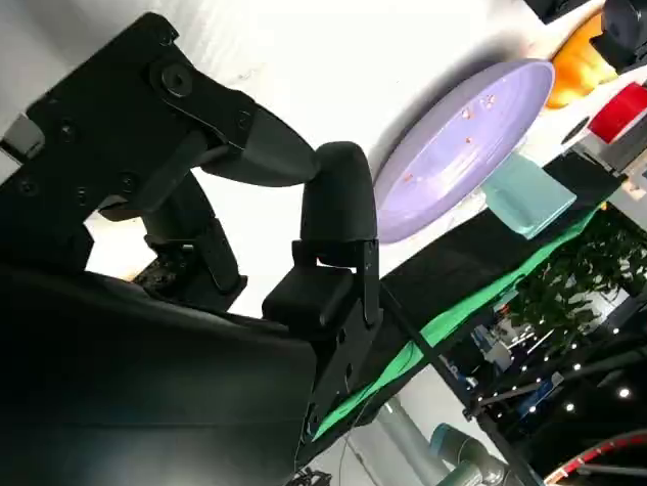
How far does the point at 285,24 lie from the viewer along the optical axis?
0.517 feet

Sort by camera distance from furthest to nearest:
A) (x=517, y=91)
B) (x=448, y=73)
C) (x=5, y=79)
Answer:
(x=517, y=91) > (x=448, y=73) > (x=5, y=79)

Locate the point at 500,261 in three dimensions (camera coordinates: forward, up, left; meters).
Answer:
(0.968, -0.045, -0.428)

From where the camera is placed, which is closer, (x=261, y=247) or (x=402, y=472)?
(x=261, y=247)

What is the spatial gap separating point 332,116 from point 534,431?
5.784 meters

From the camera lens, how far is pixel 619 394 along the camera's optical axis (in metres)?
4.380

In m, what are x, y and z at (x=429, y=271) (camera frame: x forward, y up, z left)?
(0.962, -0.069, -0.255)

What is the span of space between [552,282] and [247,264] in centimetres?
439.0

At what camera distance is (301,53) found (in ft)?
0.571

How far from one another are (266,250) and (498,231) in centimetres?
84.0

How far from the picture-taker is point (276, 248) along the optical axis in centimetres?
30.7

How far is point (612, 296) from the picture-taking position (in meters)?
3.949

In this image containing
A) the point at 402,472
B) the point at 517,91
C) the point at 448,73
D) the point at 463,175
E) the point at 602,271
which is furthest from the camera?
the point at 602,271

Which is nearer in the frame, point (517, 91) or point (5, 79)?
point (5, 79)

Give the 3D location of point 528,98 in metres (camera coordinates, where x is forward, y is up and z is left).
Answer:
(0.347, 0.126, -0.179)

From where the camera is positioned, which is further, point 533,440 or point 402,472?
point 533,440

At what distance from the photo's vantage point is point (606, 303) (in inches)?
155.95

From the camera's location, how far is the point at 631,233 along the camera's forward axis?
364.0 centimetres

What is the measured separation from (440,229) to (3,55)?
0.562m

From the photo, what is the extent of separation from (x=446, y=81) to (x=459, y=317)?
2.821 feet

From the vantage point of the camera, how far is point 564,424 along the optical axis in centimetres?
466.4

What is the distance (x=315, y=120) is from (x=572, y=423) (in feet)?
18.759

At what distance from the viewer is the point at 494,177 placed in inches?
20.08
